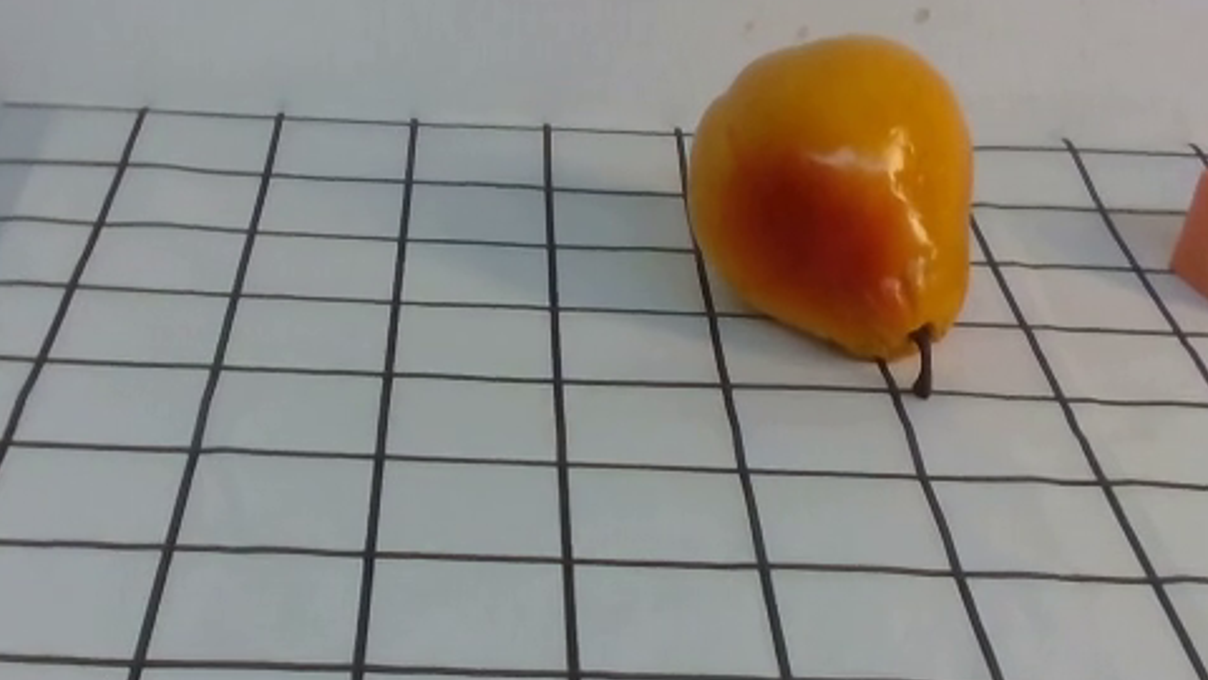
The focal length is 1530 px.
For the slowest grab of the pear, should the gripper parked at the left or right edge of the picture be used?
left
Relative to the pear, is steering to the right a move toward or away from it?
toward
